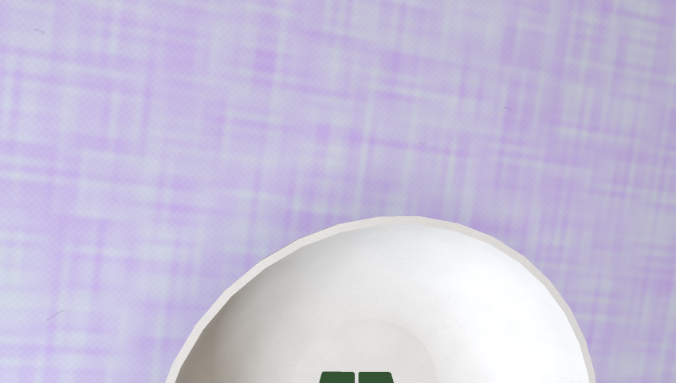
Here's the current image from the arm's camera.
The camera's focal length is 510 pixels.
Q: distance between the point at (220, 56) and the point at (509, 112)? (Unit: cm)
Roughly 13.3 cm
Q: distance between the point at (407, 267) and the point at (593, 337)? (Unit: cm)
Roughly 11.2 cm
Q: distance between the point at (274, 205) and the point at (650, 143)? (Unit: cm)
Roughly 18.8 cm
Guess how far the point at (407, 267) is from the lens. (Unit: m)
Roughly 0.221 m
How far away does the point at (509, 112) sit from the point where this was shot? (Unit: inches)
Roughly 9.4 in
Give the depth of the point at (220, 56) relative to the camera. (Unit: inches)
Roughly 8.3 in
